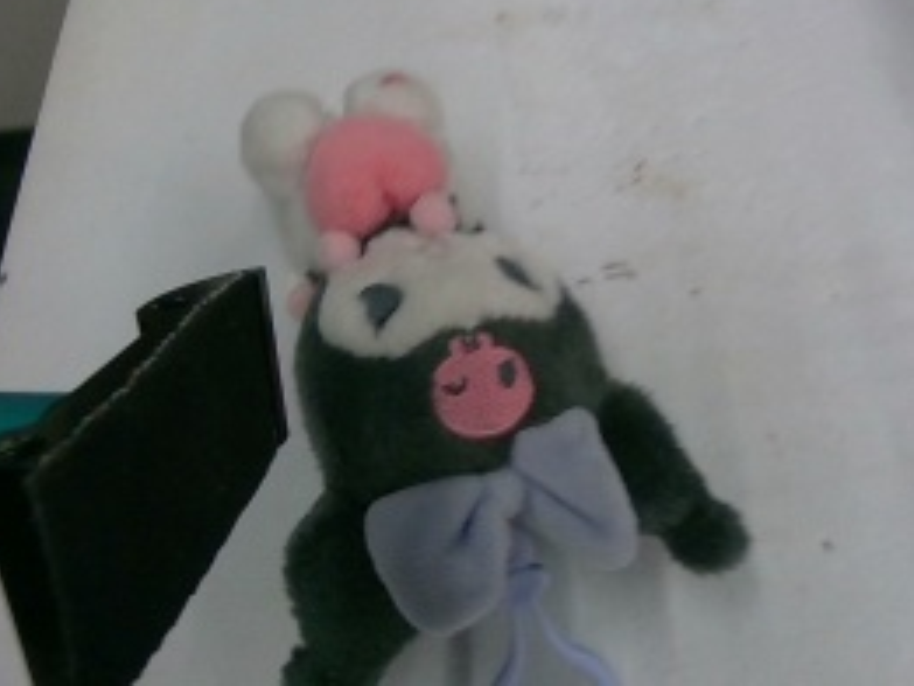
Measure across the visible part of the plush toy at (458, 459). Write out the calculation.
Physical size ≈ 7.4 cm
Edge pixels: (319, 455), (694, 466)
Size in the image = √((694 − 319)² + (466 − 455)²) = 375 px
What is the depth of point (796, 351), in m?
0.197
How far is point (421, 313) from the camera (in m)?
0.140
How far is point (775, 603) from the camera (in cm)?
16.8
